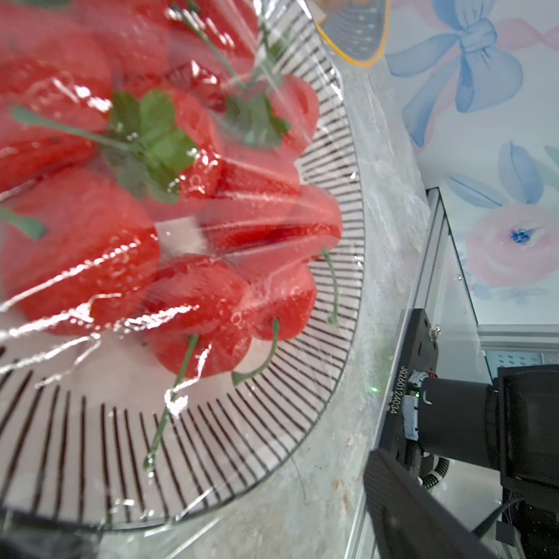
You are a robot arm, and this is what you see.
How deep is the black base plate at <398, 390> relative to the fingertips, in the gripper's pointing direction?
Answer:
About 0.148 m.
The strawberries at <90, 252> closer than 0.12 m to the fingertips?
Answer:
Yes.
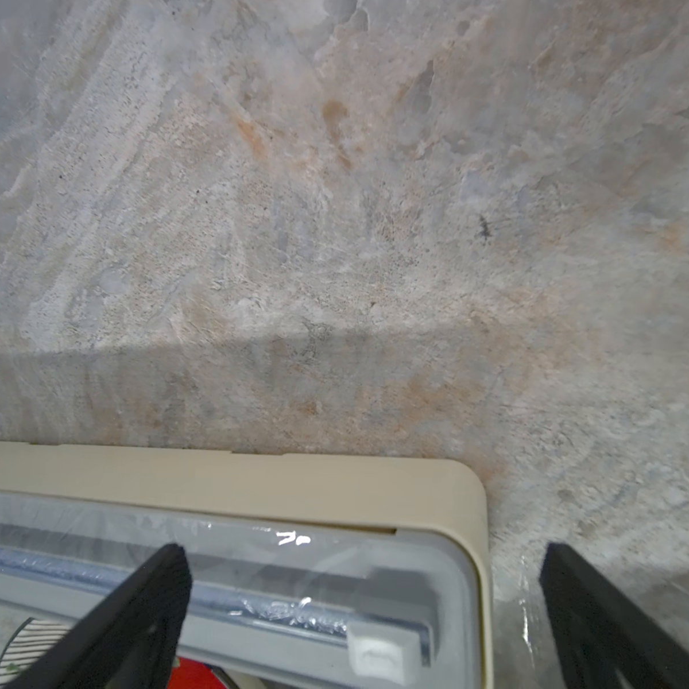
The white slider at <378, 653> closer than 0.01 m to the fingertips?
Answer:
No.
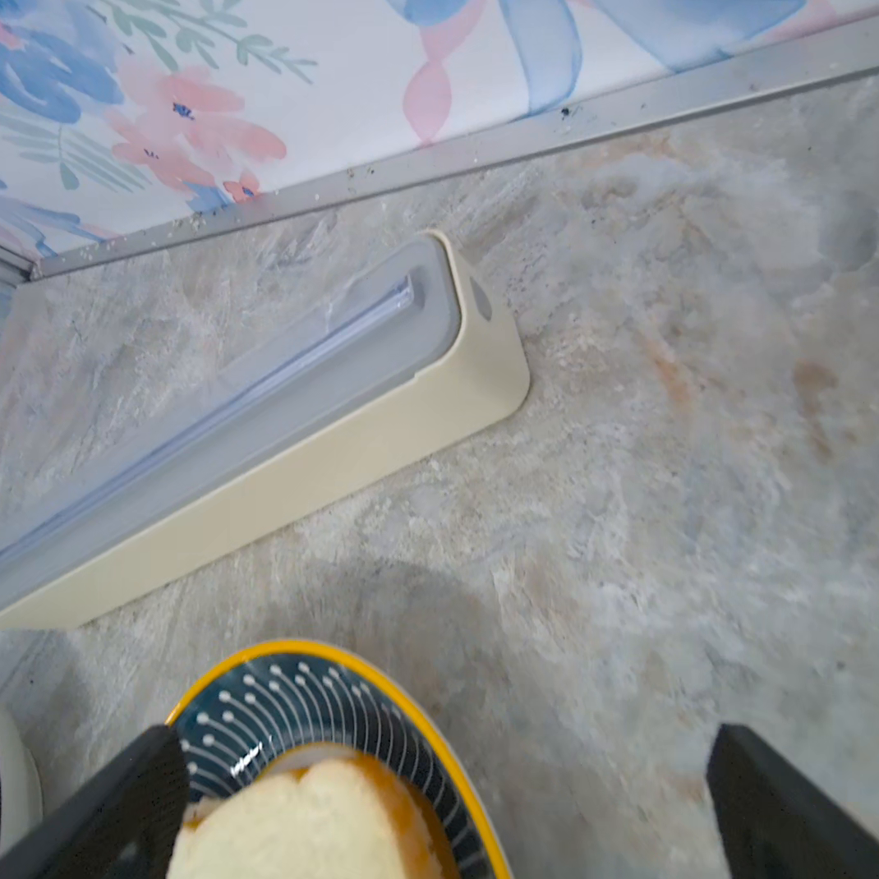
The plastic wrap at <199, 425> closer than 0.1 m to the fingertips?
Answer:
No.
